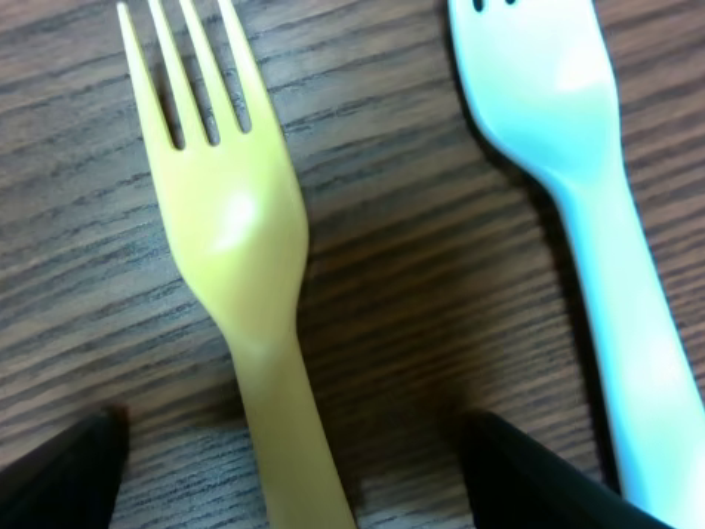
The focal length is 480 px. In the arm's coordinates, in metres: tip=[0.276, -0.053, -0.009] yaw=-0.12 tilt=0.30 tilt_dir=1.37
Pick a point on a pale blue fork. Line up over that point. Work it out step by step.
Pale blue fork: at (572, 135)
Going straight down, the gripper lands at: (285, 441)
Error right in the image ~ 0.048 m
Error up in the image ~ 0.058 m
Image right, in the arm's axes = (cos(yaw), sin(yaw)) = (cos(-0.12), sin(-0.12)) = (0.993, -0.120)
Image up, in the arm's axes = (-sin(yaw), cos(yaw)) = (0.120, 0.993)
Move = error right * image right + error up * image up = 0.048 * (0.993, -0.120) + 0.058 * (0.120, 0.993) = (0.055, 0.052) m
Goal = tip + move = (0.276, -0.053) + (0.055, 0.052) = (0.331, -0.001) m
Distance to move = sqrt(0.055**2 + 0.052**2) = 0.076 m
Lined up already (within 0.02 m)? 0.076 >= 0.02, so no
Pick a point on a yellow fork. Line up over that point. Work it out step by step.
Yellow fork: at (245, 252)
Going straight down, the gripper lands at: (285, 441)
Error right in the image ~ -0.007 m
Error up in the image ~ 0.038 m
Image right, in the arm's axes = (cos(yaw), sin(yaw)) = (cos(-0.12), sin(-0.12)) = (0.993, -0.120)
Image up, in the arm's axes = (-sin(yaw), cos(yaw)) = (0.120, 0.993)
Move = error right * image right + error up * image up = -0.007 * (0.993, -0.120) + 0.038 * (0.120, 0.993) = (-0.002, 0.039) m
Goal = tip + move = (0.276, -0.053) + (-0.002, 0.039) = (0.274, -0.014) m
Distance to move = sqrt((-0.002)**2 + 0.039**2) = 0.039 m
Lined up already (within 0.02 m)? 0.039 >= 0.02, so no
